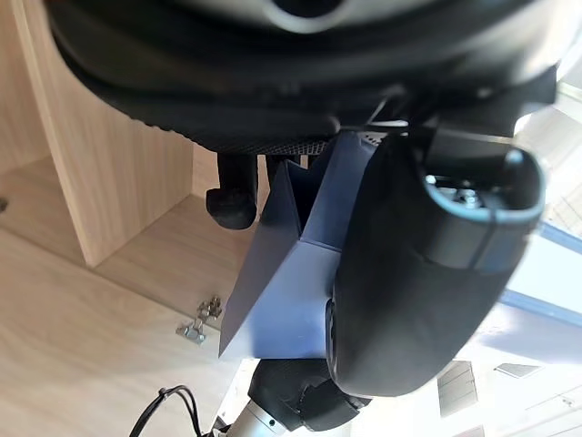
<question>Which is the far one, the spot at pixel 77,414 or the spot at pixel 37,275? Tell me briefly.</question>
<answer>The more distant is the spot at pixel 37,275.</answer>
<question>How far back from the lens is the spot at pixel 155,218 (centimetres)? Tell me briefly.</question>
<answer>67.7 cm from the camera.</answer>
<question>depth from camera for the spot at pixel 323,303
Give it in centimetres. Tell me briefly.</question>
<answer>I'd say 11.8 cm.</answer>
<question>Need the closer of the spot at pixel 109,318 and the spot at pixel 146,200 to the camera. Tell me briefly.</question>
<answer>The spot at pixel 109,318.</answer>
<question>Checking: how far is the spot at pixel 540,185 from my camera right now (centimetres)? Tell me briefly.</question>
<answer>The spot at pixel 540,185 sits about 4.7 cm away.</answer>
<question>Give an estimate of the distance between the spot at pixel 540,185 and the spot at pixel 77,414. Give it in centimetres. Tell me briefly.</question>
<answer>Roughly 61.5 cm.</answer>
